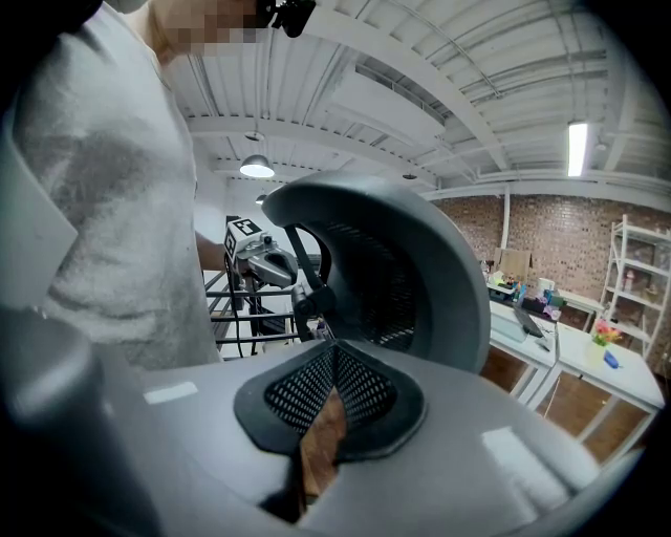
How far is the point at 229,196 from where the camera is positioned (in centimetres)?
441.7

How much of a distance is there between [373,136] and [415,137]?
80.4cm

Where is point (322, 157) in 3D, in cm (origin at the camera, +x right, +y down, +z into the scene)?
(-34.6, -243.1, 321.6)

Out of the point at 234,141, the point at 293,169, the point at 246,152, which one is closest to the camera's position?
the point at 234,141

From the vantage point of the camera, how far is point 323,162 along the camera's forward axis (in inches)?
135.76

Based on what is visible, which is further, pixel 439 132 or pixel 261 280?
pixel 439 132

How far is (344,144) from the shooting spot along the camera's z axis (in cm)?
233.5

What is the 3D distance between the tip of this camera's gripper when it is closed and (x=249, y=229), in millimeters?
313

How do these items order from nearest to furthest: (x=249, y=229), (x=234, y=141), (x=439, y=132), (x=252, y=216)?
(x=249, y=229)
(x=439, y=132)
(x=234, y=141)
(x=252, y=216)

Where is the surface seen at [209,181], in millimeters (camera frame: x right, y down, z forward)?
(-3099, -1992, 2955)

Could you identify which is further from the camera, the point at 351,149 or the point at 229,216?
the point at 351,149

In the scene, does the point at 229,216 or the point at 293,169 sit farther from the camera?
the point at 293,169

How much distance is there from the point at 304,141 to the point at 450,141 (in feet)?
7.74

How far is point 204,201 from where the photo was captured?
2974 millimetres

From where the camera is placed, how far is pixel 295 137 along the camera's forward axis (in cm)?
202.9

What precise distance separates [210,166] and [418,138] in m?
4.30

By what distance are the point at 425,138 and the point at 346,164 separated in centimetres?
215.3

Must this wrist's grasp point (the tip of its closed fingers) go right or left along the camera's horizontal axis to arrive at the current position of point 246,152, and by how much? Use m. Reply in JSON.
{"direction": "left", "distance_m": 2.011}

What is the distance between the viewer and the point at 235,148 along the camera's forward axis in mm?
2569

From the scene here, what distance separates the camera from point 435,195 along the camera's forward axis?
11.334 feet

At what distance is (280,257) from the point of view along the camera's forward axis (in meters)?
0.34

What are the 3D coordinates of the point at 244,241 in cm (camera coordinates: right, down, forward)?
(-18.9, -4.6, 29.5)

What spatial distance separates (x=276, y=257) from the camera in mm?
329

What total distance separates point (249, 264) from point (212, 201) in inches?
184.16

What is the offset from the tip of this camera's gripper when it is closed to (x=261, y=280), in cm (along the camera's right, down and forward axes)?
(-16.0, -1.8, 22.1)

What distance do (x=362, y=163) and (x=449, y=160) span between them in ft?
6.32
